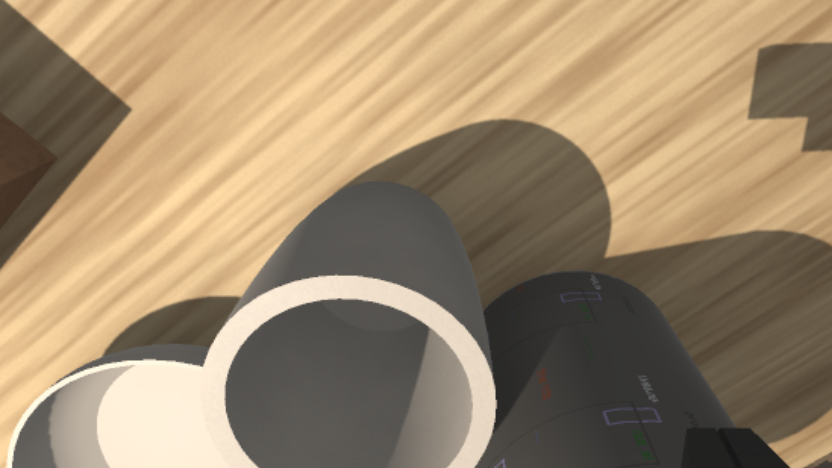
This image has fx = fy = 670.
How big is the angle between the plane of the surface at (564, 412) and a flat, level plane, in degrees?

90 degrees.

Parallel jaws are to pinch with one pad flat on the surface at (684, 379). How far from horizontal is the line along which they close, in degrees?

0 degrees.

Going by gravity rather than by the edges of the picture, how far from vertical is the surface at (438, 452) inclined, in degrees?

0 degrees.

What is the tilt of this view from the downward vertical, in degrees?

21 degrees.

